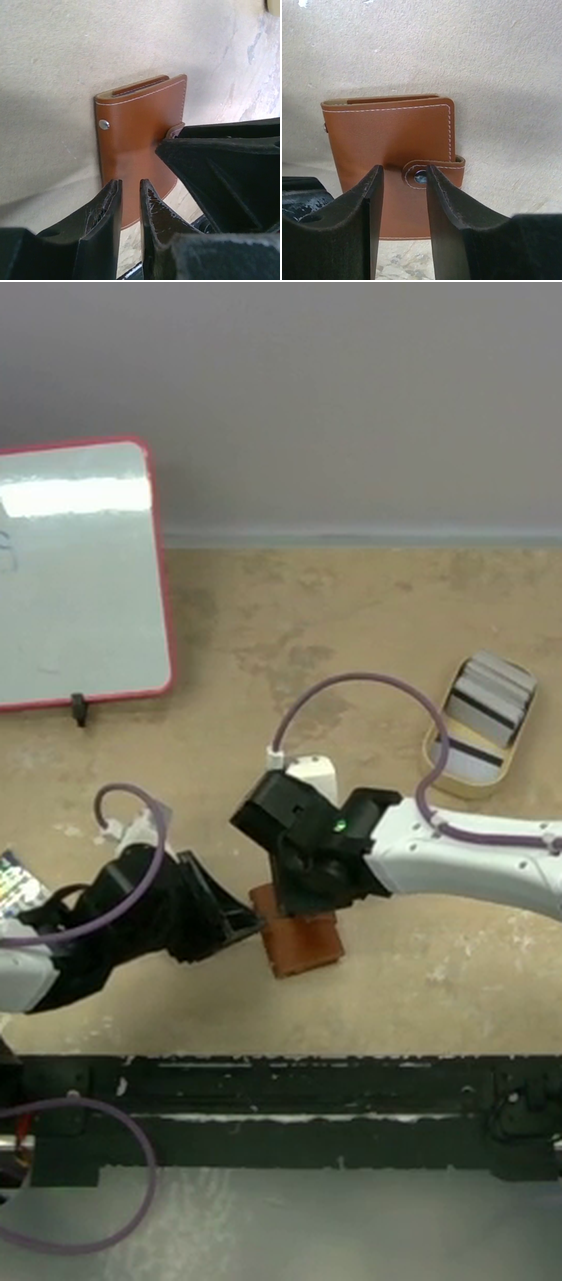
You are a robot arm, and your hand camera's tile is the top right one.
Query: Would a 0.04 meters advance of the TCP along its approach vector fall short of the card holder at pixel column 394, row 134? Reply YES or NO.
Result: NO.
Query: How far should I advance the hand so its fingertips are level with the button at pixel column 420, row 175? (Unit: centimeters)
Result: About 0.6 centimeters, forward only.
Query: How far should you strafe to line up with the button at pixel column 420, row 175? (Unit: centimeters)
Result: Approximately 1.0 centimeters to the right.
